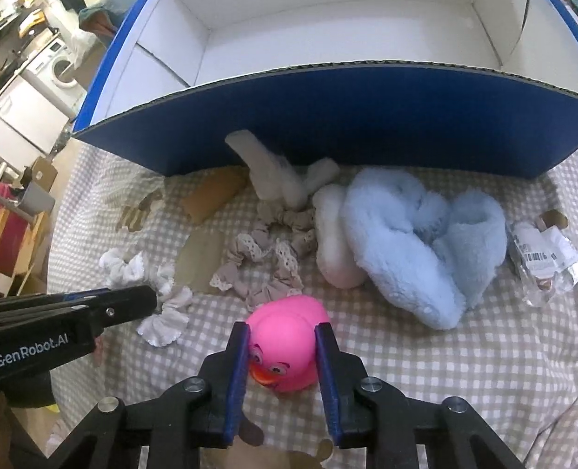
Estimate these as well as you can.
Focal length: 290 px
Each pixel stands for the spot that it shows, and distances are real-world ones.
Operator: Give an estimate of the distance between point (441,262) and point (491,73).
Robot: They're about 84 mm apart.
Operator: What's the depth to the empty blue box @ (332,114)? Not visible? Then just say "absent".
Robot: 134 mm or so.
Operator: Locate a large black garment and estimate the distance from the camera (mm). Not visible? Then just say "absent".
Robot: absent
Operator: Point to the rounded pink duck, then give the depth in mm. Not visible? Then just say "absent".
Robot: (285,346), 101 mm
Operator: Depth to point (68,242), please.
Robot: 261 mm from the camera.
